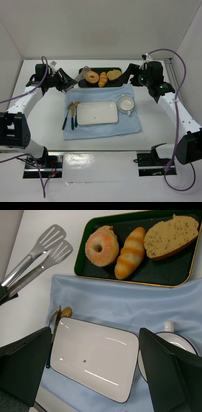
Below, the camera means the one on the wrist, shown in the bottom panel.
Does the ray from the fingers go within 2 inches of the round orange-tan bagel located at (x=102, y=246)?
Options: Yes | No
No
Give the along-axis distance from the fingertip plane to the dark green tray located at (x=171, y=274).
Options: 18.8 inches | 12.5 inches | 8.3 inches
8.3 inches
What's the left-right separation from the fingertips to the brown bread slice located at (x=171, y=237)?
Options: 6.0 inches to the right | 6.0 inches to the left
6.0 inches to the right
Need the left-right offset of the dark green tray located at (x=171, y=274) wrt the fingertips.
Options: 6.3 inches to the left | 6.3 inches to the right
6.3 inches to the right
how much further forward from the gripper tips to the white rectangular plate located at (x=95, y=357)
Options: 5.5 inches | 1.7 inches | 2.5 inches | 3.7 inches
3.7 inches
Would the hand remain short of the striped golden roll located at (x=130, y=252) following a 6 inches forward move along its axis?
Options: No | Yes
Yes
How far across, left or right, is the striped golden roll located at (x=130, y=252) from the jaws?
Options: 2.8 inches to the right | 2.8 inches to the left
2.8 inches to the right
